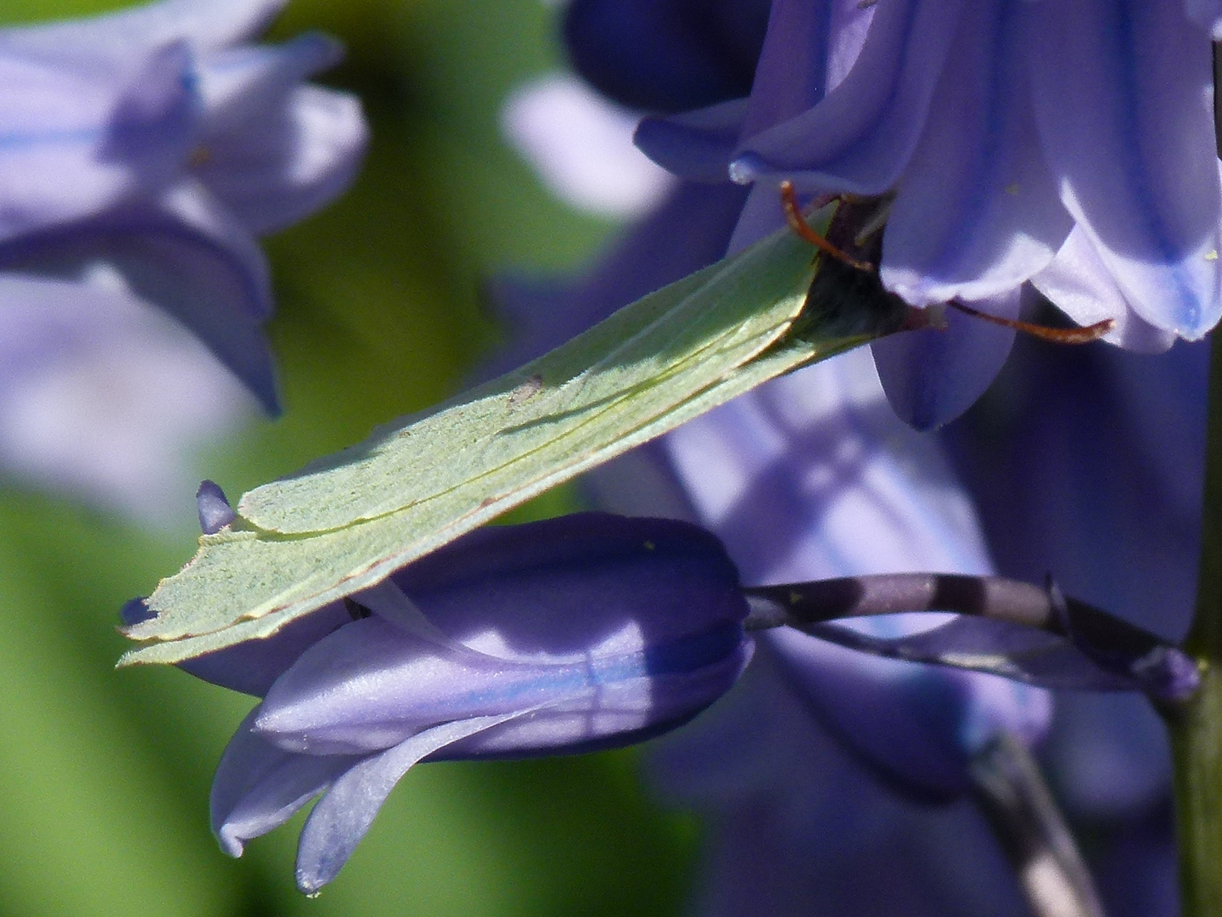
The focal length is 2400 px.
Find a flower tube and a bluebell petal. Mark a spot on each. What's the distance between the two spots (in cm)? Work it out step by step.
Flower tube: at (473, 670), depth: about 7.8 cm
Bluebell petal: at (474, 683), depth: about 7.8 cm
Gap in the image plane: about 0.0 cm
Depth gap = 7.8 - 7.8 = 0.0 cm
Distance = sqrt(gap in the image plane^2 + depth gap^2) = sqrt(0.0^2 + 0.0^2) = 0.0 cm
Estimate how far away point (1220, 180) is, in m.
0.076
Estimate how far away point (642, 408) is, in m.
0.077
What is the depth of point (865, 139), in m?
0.079
